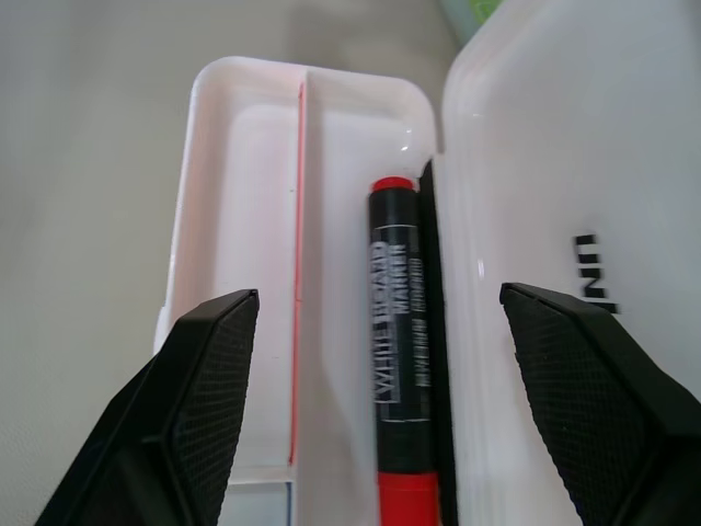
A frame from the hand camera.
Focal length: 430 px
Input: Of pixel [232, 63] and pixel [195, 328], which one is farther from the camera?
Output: Pixel [232, 63] is deeper.
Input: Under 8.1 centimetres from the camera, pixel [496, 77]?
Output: No
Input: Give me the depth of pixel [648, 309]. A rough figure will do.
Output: Looks like 9 centimetres.
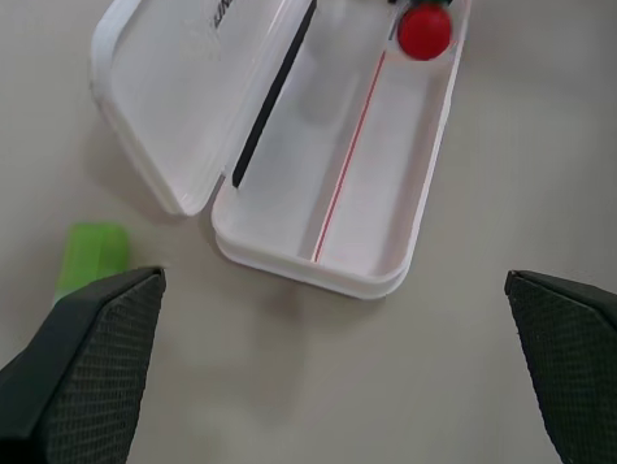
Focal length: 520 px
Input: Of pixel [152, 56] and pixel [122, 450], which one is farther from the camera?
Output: Pixel [152, 56] is deeper.
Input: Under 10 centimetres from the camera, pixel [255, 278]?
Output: No
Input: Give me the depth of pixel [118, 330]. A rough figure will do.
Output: Looks like 8 centimetres.
